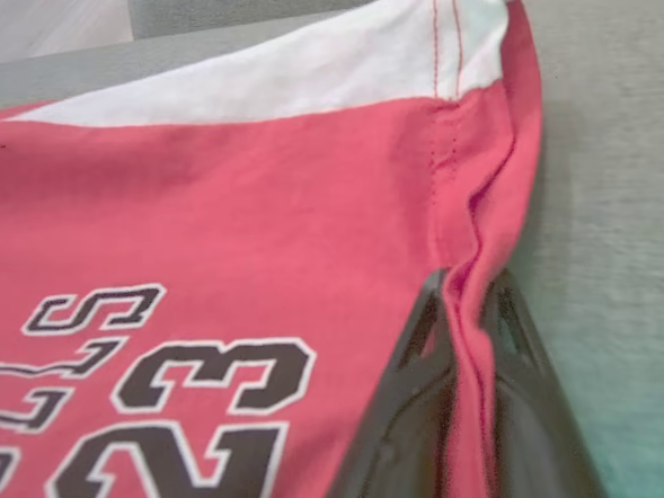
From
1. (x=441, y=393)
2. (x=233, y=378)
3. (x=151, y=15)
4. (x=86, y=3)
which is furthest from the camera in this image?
(x=86, y=3)

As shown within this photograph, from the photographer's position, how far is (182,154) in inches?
5.85

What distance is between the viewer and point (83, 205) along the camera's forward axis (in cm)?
15.4

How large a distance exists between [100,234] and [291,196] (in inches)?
1.87

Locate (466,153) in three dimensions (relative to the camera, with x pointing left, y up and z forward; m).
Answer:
(-0.029, 0.021, 0.118)

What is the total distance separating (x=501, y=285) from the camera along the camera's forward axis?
0.316ft

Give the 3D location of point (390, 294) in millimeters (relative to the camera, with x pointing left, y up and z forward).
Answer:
(-11, -9, 108)

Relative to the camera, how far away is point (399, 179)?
0.121m

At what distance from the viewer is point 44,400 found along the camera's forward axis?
0.113m

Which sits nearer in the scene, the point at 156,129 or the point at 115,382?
the point at 115,382

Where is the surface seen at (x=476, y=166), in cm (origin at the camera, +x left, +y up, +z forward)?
(-3.0, 1.8, 11.4)

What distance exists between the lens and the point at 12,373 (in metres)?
0.122

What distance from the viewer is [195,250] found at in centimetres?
13.2

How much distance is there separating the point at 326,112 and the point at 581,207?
0.065m

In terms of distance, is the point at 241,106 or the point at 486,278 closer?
the point at 486,278

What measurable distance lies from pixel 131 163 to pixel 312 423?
0.294ft

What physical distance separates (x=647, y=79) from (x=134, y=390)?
0.136m

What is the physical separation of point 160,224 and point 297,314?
0.049 meters

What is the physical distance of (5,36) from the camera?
1.364m

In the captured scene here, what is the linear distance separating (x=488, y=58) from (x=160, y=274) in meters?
0.086

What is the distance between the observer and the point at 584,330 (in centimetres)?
9.3

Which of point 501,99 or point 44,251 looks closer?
point 501,99

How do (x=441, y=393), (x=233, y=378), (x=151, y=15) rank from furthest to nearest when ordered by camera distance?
(x=151, y=15) > (x=233, y=378) > (x=441, y=393)
